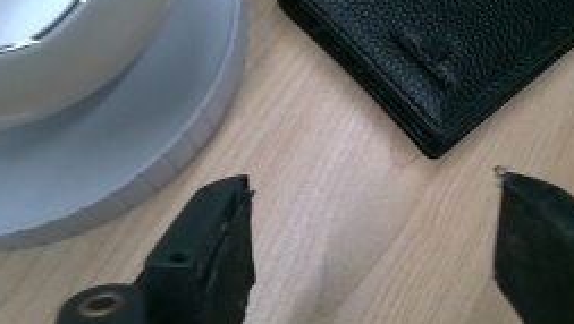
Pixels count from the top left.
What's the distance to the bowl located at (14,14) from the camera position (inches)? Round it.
Maybe 8in.
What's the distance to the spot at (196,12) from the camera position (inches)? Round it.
Maybe 7in.
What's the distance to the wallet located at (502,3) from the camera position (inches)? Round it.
Maybe 7in.
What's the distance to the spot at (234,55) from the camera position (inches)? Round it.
Maybe 7in.
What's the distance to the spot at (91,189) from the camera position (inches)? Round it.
Maybe 6in.
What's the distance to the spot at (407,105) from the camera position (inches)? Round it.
Maybe 6in.
